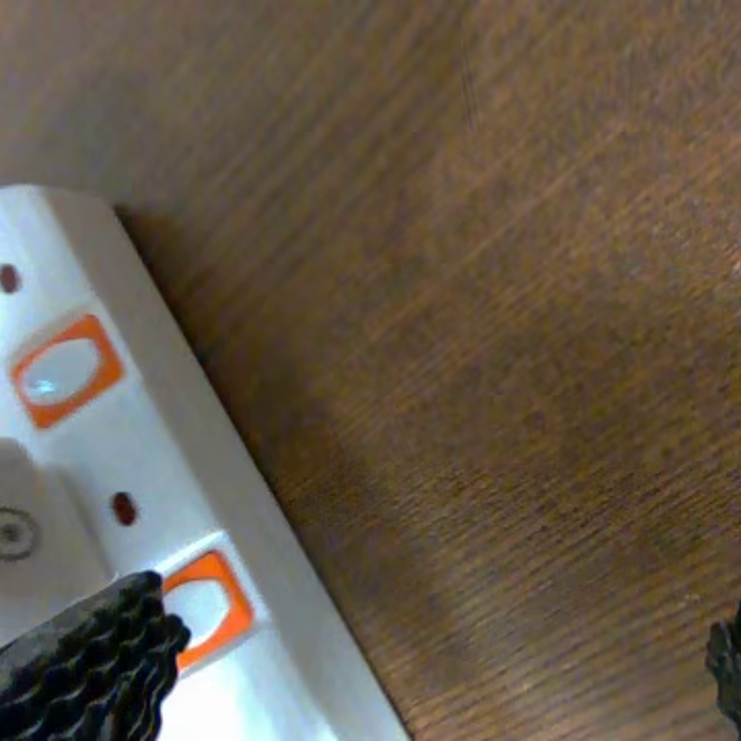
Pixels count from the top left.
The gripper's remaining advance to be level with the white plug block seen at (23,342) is 0.054 m.
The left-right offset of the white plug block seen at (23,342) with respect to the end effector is 0.089 m left.
